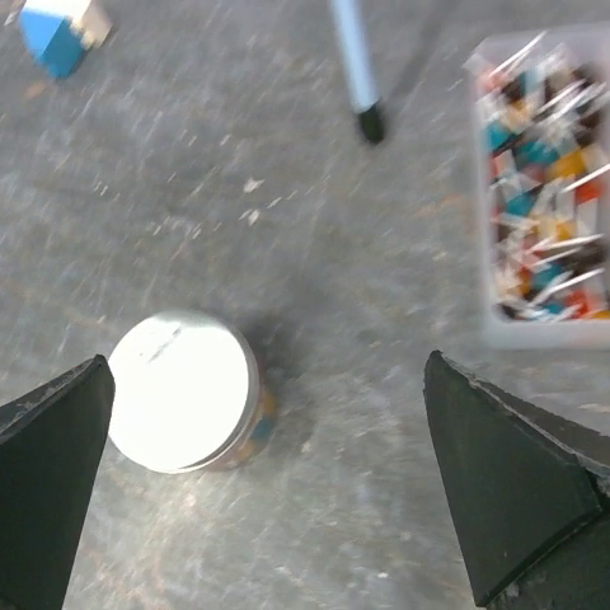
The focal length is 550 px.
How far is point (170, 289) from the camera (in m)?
0.380
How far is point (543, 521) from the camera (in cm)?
8.4
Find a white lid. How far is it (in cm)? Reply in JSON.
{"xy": [183, 369], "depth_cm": 28.6}
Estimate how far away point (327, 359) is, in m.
0.339
